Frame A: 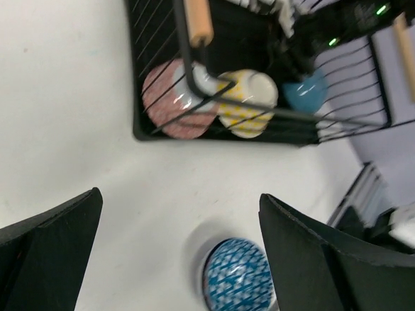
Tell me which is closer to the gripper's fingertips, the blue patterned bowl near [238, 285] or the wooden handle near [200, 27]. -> the wooden handle
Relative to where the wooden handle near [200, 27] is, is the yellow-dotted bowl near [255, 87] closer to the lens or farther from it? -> farther
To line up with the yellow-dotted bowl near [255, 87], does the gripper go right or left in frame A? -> right
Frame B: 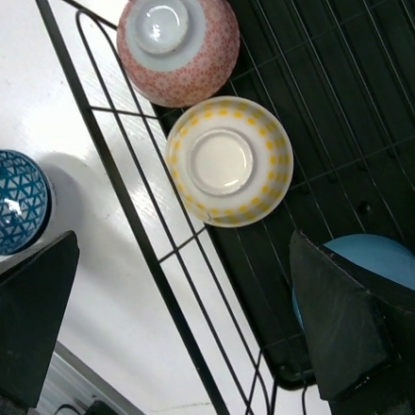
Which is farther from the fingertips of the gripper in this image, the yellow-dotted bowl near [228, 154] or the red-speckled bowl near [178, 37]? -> the red-speckled bowl
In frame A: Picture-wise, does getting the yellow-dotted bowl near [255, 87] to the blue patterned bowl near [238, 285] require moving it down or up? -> down
